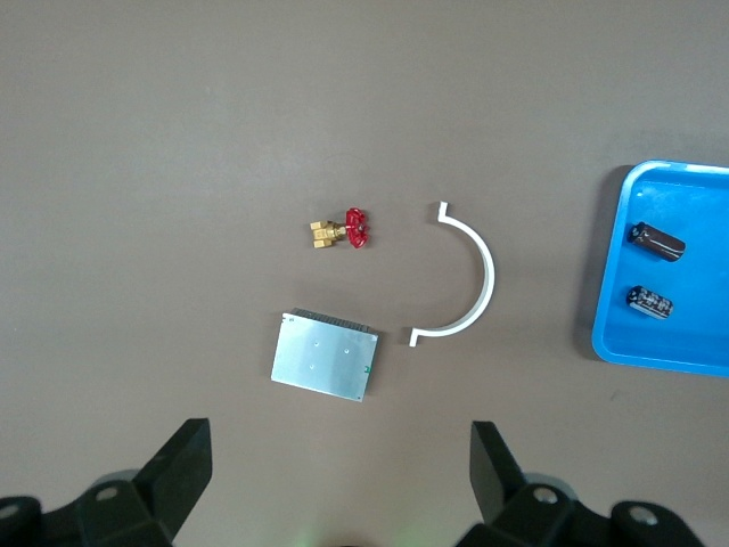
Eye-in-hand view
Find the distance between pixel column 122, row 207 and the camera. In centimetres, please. 61.7
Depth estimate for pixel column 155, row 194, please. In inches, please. 24.1
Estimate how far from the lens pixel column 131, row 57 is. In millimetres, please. 583
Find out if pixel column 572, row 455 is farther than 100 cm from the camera nope
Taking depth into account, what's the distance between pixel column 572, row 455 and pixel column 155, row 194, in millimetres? 703
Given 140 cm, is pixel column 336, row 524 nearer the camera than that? yep
